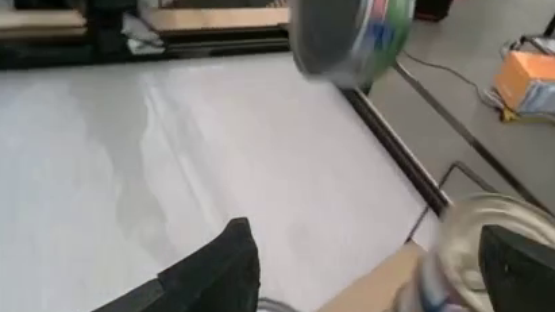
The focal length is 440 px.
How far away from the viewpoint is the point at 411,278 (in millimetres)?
254

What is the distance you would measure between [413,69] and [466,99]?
36.9cm

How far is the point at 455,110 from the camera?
237.1 cm

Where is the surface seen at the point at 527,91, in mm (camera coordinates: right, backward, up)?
(1409, -2304, 369)

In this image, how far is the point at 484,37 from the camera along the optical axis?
10.232 feet

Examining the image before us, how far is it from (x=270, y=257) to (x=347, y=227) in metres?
0.118

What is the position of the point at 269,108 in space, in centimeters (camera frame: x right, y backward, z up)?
(-1.1, -75.0, 8.0)

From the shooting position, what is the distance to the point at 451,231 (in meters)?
0.220

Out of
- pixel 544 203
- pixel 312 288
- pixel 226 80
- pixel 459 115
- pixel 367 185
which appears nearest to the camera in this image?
pixel 312 288

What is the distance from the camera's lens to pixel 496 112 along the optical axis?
242.6 centimetres

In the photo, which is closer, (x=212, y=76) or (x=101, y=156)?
(x=101, y=156)

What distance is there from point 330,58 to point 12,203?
463mm

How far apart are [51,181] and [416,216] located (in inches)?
19.09

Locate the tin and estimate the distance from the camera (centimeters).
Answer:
[358,2], 23.0 centimeters

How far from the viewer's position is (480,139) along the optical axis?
220.8 centimetres

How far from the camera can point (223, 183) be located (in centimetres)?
61.6

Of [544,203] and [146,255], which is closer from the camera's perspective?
[146,255]

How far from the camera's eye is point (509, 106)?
7.955 ft
